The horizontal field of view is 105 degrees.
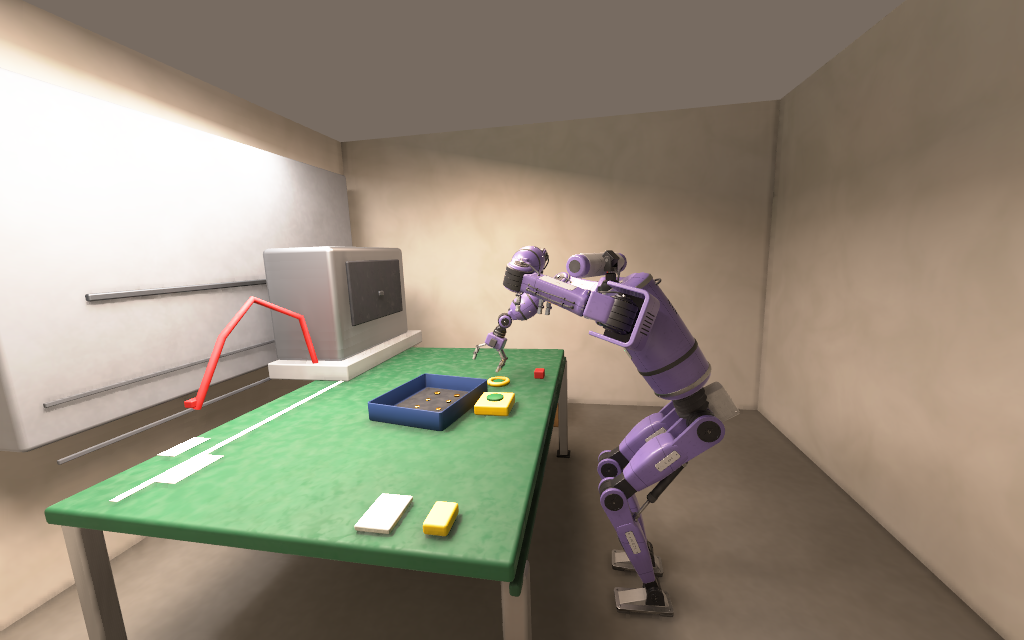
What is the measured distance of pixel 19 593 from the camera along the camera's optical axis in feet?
5.05

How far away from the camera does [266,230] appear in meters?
2.38

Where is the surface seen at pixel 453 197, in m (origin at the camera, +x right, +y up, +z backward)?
(-0.514, 1.075, -3.443)

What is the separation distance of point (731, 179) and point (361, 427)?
3111 millimetres

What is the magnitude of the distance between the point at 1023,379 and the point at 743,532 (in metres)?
1.16

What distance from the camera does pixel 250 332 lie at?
226.4 centimetres

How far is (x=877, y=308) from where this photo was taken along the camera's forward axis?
6.279 ft

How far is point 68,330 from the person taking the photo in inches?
57.87

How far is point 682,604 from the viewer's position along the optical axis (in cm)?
150.5

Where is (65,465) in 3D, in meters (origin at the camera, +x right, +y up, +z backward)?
(-1.907, -0.621, -1.675)

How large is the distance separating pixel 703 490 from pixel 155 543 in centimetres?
285.2

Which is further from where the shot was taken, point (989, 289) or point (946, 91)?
point (946, 91)

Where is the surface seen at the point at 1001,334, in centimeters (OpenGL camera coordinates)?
(167.3, -5.0, -134.1)

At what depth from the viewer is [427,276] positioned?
3.61m

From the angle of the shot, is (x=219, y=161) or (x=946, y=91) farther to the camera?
(x=219, y=161)

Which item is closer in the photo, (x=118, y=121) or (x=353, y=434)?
(x=353, y=434)

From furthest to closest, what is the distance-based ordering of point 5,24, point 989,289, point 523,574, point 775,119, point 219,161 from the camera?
1. point 775,119
2. point 219,161
3. point 5,24
4. point 989,289
5. point 523,574

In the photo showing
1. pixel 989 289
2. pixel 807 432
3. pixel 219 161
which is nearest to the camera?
pixel 989 289

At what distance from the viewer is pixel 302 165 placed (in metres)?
2.68

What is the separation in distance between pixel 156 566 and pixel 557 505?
189.8 cm

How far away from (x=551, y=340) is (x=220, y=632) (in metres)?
2.68

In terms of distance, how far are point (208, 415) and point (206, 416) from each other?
13 mm

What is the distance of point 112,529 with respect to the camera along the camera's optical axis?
1.01m
